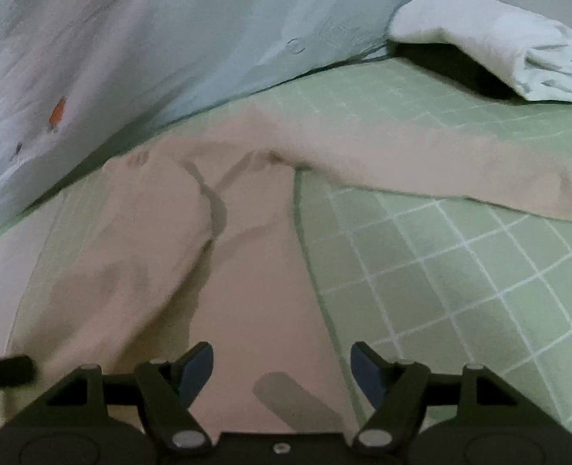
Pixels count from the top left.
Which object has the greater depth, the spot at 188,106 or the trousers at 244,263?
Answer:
The farther one is the spot at 188,106.
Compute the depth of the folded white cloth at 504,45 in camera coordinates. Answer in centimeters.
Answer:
The folded white cloth at 504,45 sits about 24.5cm away.
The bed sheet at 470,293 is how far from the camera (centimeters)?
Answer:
The bed sheet at 470,293 sits about 17.3cm away.
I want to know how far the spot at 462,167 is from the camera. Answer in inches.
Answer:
About 10.0in.
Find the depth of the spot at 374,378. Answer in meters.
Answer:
Estimated at 0.095m.
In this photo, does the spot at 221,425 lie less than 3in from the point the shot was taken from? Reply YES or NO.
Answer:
NO
